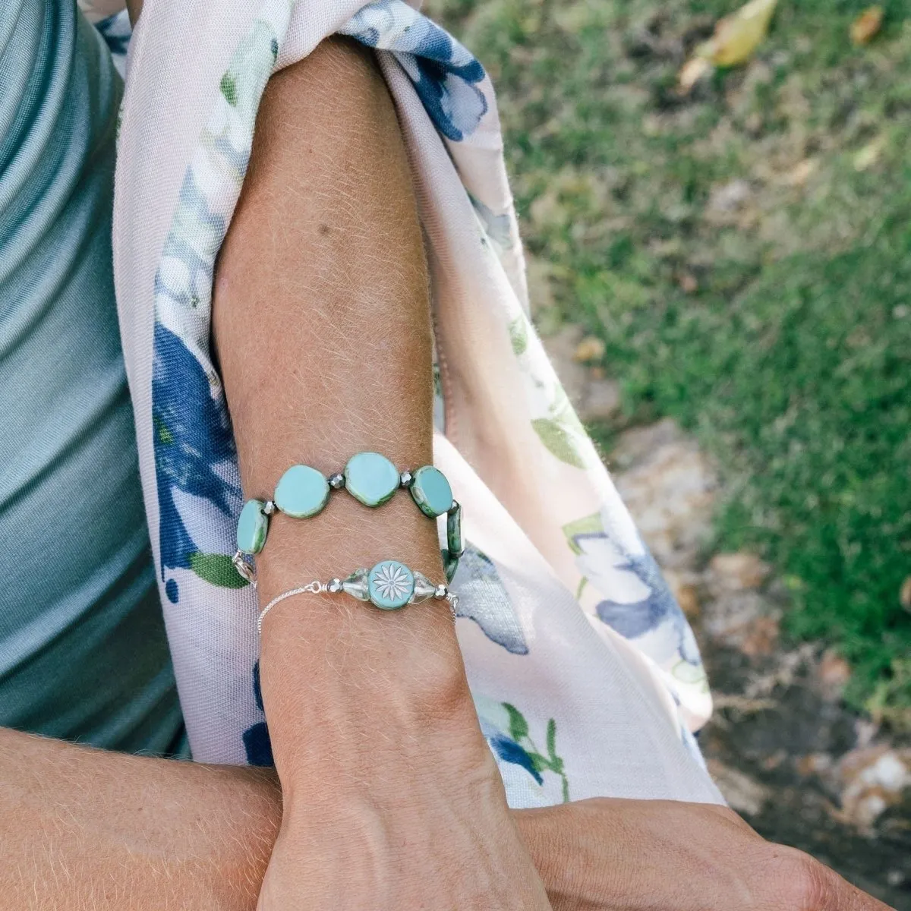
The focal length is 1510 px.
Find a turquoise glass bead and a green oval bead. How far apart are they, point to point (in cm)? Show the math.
Turquoise glass bead: pixel (370, 478), depth ≈ 41.8 cm
Green oval bead: pixel (301, 492), depth ≈ 41.5 cm
Difference in the image plane ≈ 1.9 cm
Depth difference = 41.8 - 41.5 = 0.3 cm
Total distance = √(difference in the image plane² + depth difference²) = √(1.9² + 0.3²) = 1.9 cm
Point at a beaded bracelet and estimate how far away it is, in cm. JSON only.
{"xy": [364, 488], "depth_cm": 41.6}
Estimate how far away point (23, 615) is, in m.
0.47
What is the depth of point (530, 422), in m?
0.54
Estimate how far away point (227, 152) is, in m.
0.43
